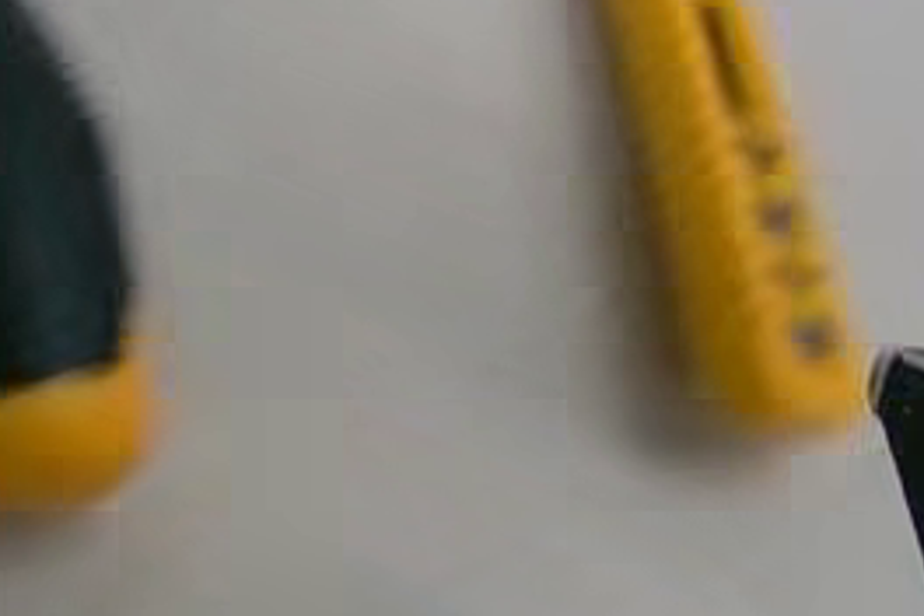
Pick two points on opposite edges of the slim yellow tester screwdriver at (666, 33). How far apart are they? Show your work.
Actual size: about 1.9 cm
Endpoints: (607, 51), (755, 9)
Apparent size = sqrt((755 - 607)^2 + (51 - 9)^2) = 154 px
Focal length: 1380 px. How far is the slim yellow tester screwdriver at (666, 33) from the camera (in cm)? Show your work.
Distance from the camera = focal length * actual size / apparent size = 1380 * 1.9 / 154 = 17.0 cm
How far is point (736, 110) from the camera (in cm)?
16.0
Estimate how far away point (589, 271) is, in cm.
15.7
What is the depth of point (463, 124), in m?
0.163
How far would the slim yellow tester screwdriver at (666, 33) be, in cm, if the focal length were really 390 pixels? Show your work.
Distance from the camera = focal length * actual size / apparent size = 390 * 1.9 / 154 = 4.8 cm
